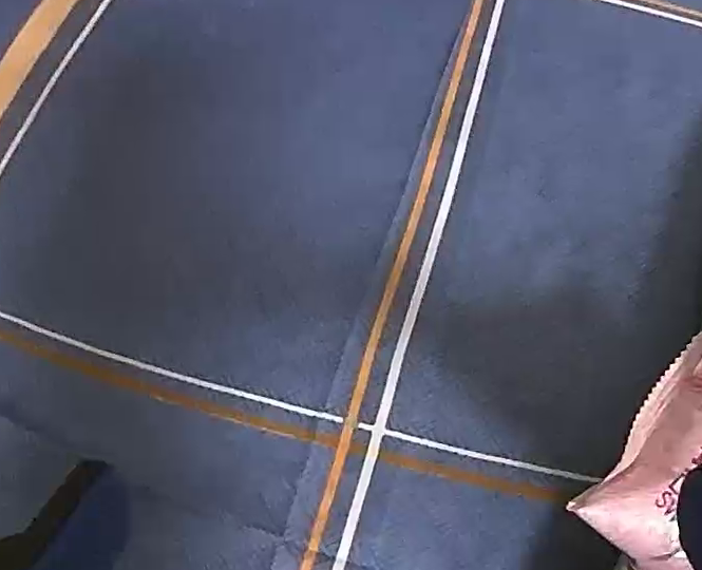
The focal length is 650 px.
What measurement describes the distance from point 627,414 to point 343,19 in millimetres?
210

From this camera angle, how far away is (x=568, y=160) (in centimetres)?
24.1

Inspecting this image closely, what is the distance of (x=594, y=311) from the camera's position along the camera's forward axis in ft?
0.709

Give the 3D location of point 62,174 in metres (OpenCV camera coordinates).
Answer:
(-0.127, -0.048, 0.262)

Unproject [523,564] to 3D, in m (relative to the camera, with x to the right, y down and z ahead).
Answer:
(0.053, 0.088, 0.186)

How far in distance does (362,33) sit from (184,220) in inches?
4.60

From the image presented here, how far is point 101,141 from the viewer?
26.7 cm

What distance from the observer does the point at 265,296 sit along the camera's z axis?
23.0 centimetres

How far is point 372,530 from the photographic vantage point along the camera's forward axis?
7.67 inches

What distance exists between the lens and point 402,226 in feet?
0.777

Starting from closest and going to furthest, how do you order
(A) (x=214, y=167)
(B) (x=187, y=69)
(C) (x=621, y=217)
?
(C) (x=621, y=217), (A) (x=214, y=167), (B) (x=187, y=69)

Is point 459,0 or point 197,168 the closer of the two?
point 197,168

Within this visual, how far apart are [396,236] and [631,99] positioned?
4.78 inches

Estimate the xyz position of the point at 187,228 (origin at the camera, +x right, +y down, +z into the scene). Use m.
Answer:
(-0.064, -0.022, 0.245)

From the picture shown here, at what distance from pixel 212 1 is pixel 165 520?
0.786ft

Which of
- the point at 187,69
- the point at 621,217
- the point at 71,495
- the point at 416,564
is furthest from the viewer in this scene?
the point at 187,69

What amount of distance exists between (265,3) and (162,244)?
0.133 metres

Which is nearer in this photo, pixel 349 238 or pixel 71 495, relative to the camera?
pixel 71 495

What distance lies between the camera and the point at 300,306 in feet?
0.748

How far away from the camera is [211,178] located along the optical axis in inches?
9.95

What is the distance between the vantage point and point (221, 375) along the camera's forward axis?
22.0 centimetres

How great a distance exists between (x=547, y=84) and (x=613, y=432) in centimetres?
14.7
